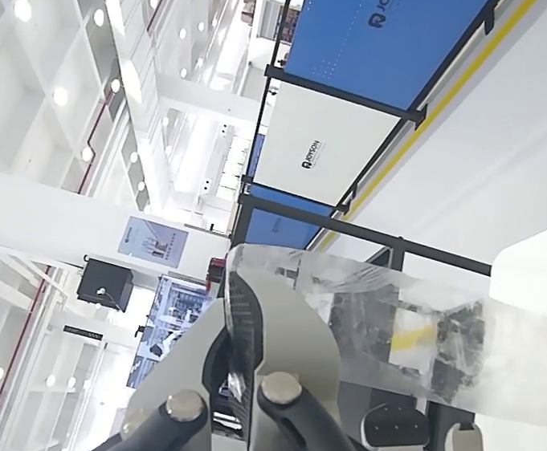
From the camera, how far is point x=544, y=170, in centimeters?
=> 152.8 cm
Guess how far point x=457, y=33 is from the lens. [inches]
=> 93.9 in
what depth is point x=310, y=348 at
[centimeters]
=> 9.3 cm
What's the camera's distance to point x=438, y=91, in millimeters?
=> 2718 mm
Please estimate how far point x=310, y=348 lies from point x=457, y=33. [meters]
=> 2.752 m
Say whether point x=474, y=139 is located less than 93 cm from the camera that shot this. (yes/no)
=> no
